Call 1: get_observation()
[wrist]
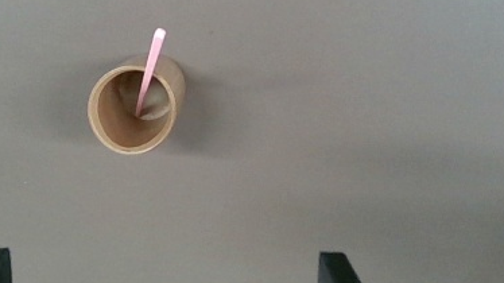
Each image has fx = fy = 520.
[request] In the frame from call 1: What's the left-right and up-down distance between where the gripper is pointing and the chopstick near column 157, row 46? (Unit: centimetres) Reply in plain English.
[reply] 2.3 cm to the left and 5.3 cm up to line up with the chopstick near column 157, row 46.
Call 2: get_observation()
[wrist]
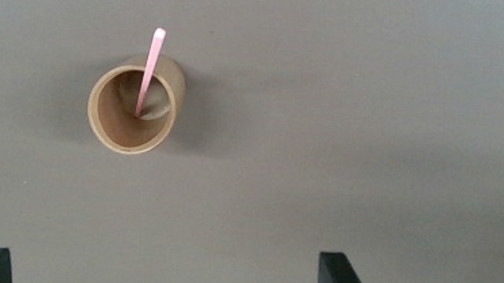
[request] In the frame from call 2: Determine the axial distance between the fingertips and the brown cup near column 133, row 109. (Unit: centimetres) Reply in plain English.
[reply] 41.7 cm in the pointing direction.
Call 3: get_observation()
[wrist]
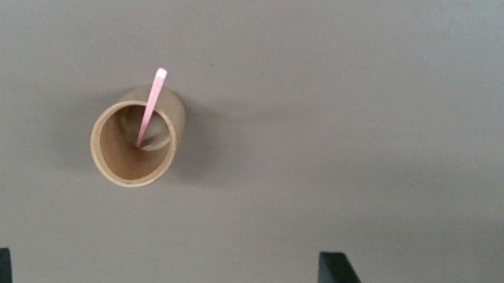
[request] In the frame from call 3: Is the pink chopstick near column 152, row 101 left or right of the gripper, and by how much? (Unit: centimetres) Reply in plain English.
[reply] Close to 3.1 cm to the left.
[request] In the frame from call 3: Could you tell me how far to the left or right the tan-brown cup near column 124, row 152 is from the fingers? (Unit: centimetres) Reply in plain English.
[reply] I'd say 7.0 cm to the left.
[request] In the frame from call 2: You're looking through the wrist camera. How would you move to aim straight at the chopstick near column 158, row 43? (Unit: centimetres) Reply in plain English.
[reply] Correction is 2.1 cm to the left and 5.5 cm up.
